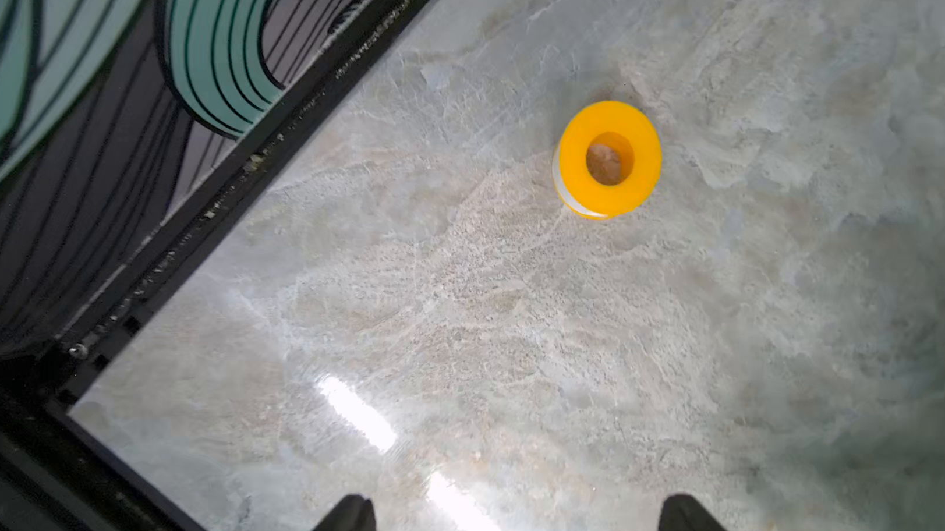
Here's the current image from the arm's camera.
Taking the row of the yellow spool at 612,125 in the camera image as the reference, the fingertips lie below it.
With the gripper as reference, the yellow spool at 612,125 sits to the right.
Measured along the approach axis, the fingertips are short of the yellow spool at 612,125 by 18.0 centimeters.
